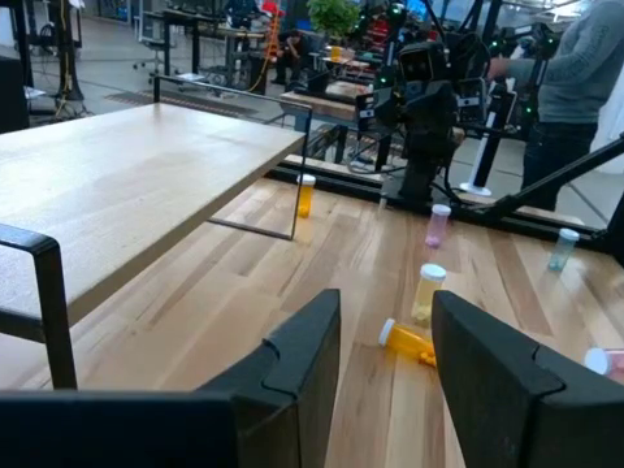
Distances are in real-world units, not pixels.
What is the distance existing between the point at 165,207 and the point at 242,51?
14.956 feet

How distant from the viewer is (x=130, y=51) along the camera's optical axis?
17.368 feet

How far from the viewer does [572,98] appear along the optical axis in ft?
4.923

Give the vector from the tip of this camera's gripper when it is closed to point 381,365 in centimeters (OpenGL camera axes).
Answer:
(4.3, -10.1, -27.2)

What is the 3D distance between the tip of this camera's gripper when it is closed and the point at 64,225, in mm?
205

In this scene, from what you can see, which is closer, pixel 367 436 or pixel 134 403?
pixel 134 403

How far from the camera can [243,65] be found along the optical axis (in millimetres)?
4417

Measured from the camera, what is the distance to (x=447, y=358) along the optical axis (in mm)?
90

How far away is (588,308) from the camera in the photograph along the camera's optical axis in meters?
0.515

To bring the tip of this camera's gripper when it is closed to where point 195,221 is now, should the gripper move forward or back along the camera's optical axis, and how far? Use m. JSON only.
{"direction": "forward", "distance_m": 0.171}

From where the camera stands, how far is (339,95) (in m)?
1.932

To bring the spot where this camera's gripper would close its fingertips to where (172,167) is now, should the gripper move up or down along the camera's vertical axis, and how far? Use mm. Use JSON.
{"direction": "up", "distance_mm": 73}

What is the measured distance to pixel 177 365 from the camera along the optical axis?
0.356m

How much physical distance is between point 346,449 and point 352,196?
0.523 metres

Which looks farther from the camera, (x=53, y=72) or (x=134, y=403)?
(x=53, y=72)

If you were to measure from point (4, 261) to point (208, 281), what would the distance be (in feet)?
0.888

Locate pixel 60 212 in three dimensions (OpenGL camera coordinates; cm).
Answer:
(-14.2, 1.2, -25.3)

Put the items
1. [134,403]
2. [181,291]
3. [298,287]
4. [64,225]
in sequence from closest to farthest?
[134,403], [64,225], [181,291], [298,287]

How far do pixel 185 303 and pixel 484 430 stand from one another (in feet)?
1.290

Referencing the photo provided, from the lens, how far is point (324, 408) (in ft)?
0.255

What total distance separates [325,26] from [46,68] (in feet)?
11.955

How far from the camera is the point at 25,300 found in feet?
0.592

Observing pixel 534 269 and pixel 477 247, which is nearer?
pixel 534 269

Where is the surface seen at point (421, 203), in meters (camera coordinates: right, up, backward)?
(0.195, 0.054, -0.731)

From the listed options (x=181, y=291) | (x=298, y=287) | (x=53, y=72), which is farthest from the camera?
(x=53, y=72)

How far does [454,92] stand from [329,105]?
4.104 feet

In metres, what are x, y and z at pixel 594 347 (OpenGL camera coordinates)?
(0.318, -0.128, -0.441)
